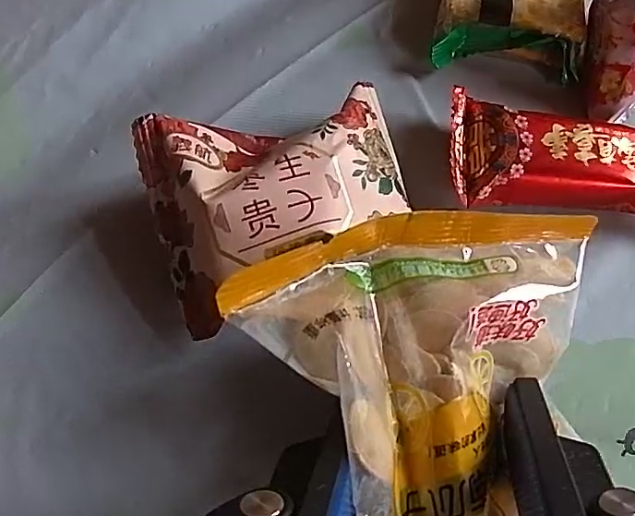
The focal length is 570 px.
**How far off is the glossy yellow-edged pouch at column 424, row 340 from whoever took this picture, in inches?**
It's about 3.9 in away.

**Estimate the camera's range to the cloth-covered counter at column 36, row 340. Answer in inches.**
Approximately 5.4 in.

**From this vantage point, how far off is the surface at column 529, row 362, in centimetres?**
About 10.4 cm from the camera.

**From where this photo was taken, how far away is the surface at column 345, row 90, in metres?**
That's 0.166 m.

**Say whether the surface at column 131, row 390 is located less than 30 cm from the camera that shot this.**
yep

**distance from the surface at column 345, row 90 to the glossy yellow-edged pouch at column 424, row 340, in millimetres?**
Best guess: 94 mm.

